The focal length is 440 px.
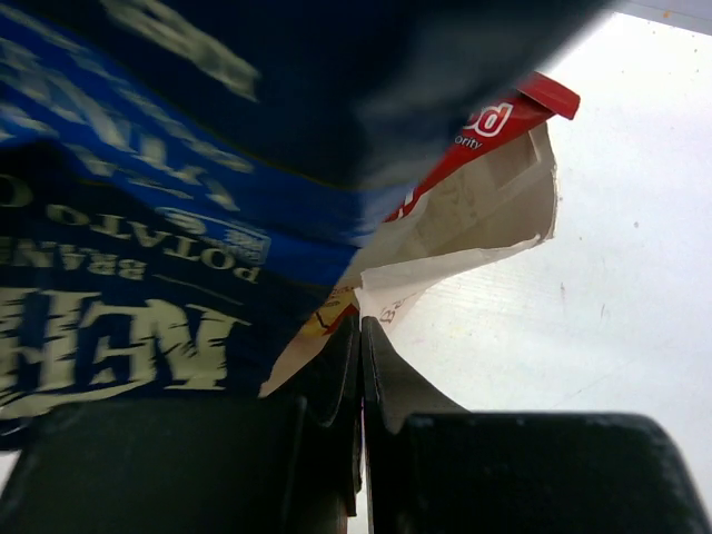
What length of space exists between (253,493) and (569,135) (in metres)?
0.44

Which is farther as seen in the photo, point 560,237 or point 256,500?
point 560,237

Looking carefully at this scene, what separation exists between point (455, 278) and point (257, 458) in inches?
14.73

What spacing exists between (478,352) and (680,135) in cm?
28.0

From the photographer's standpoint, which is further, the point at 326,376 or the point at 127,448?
the point at 326,376

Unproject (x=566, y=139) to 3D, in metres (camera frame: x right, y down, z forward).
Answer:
(0.186, -0.124, 0.401)

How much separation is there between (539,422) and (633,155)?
458mm

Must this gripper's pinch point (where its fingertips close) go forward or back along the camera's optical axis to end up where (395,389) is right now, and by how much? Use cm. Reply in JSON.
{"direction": "back", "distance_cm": 6.4}

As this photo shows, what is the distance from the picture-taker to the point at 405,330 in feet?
1.28

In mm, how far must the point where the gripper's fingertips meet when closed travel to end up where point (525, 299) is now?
289

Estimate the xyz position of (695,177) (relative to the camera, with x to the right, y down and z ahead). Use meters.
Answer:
(0.311, -0.091, 0.407)

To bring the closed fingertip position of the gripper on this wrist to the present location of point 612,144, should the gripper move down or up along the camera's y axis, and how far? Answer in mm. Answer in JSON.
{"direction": "up", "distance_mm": 139}

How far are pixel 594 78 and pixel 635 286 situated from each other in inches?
7.79

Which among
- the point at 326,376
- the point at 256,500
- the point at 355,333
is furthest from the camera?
the point at 355,333

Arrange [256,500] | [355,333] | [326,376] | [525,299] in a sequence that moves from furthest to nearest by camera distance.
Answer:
1. [525,299]
2. [355,333]
3. [326,376]
4. [256,500]

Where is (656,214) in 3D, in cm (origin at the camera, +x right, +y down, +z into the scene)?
(27.3, -5.6, 40.4)

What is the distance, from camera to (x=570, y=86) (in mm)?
403

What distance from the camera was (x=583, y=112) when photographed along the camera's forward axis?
0.40m

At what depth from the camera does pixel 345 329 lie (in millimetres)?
129

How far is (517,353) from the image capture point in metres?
0.40

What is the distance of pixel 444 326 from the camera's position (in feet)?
1.29

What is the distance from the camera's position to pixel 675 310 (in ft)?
1.32

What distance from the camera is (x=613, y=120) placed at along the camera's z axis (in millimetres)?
404

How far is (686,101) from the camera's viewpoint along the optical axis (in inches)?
16.06

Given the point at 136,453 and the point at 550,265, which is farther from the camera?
the point at 550,265

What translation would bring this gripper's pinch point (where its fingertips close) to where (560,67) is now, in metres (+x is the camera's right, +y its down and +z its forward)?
(0.183, -0.210, 0.254)

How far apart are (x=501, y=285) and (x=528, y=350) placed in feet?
0.21
